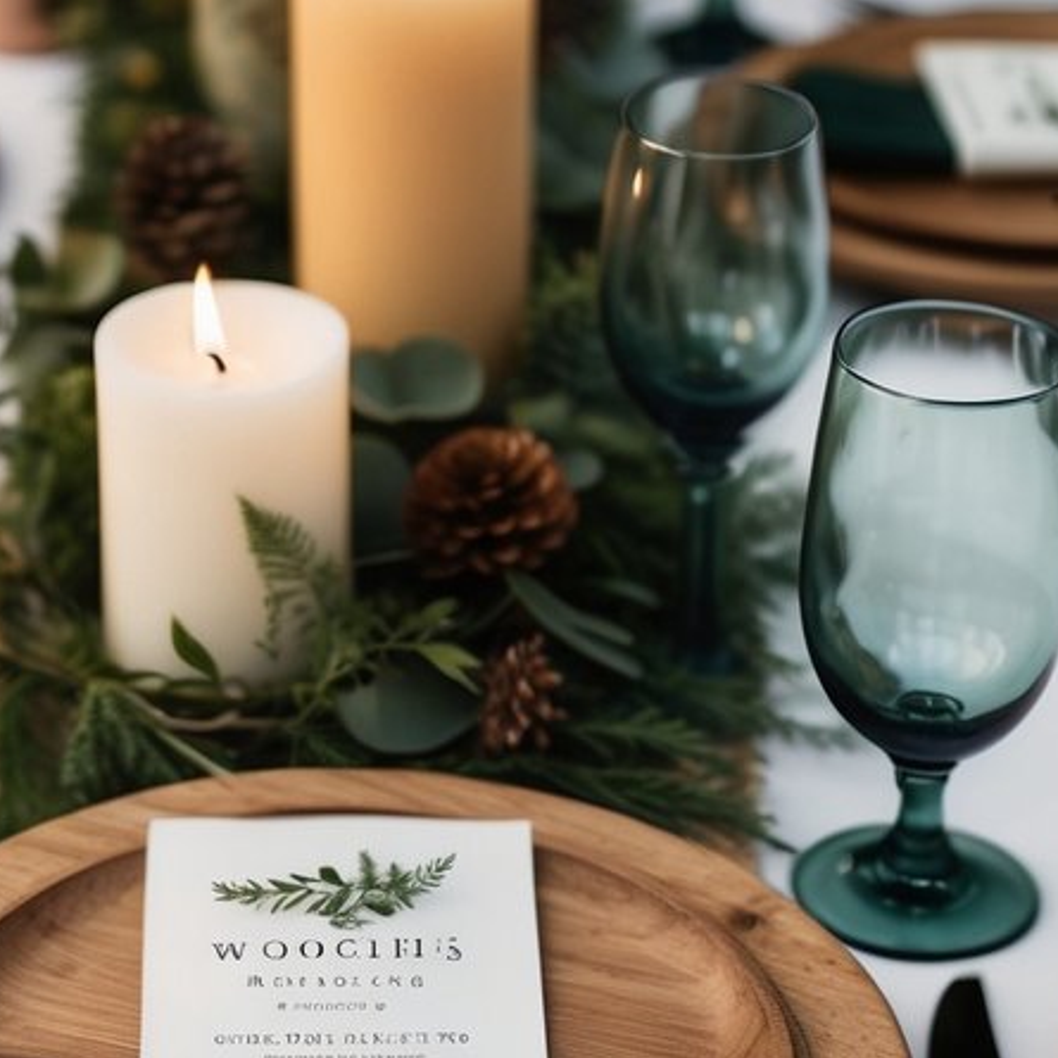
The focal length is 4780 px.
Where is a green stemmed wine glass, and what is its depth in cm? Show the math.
Location: (933, 602)
Edge pixels: (911, 954), (956, 307)
Span in pixels = √((956 − 911)² + (954 − 307)²) = 649 px
Real span ≈ 18.8 cm
Depth = focal length × real span ÷ span in pixels = 4780 × 18.8 ÷ 649 = 138.5 cm
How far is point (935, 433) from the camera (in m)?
1.359
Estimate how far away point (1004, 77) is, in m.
1.907
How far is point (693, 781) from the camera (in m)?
1.506
